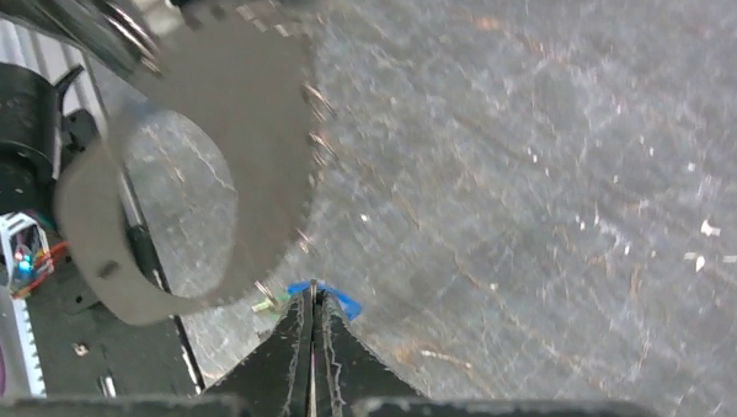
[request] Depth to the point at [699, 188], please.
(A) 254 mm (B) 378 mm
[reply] (B)
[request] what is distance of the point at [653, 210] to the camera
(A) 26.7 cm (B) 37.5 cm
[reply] (B)
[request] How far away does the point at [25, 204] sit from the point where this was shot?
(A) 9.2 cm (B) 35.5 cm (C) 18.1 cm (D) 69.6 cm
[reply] (B)
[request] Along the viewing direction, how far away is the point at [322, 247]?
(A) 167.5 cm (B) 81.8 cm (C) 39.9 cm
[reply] (C)
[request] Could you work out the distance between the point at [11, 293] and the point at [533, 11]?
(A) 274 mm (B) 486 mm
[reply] (B)
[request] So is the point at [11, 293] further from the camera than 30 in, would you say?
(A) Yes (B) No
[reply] (B)
